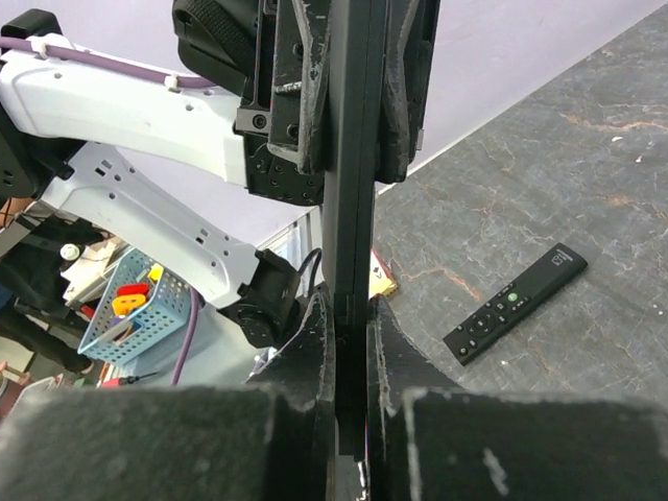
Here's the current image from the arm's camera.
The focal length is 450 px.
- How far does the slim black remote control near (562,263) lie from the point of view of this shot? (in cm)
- 42.4 centimetres
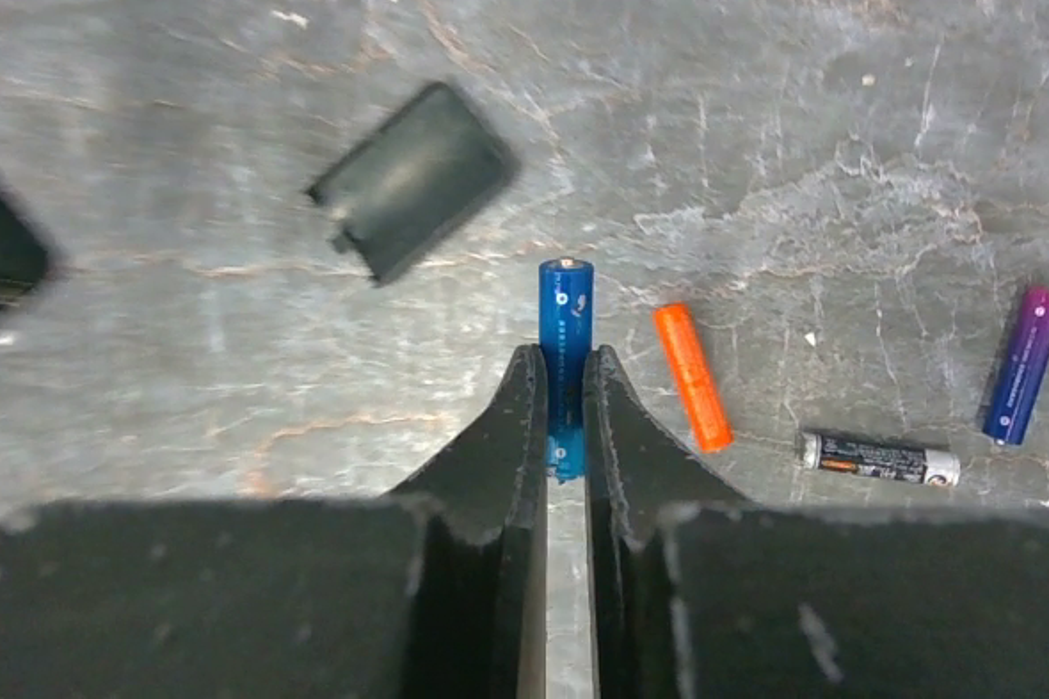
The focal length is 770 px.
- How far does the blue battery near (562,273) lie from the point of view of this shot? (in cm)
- 14.2 centimetres
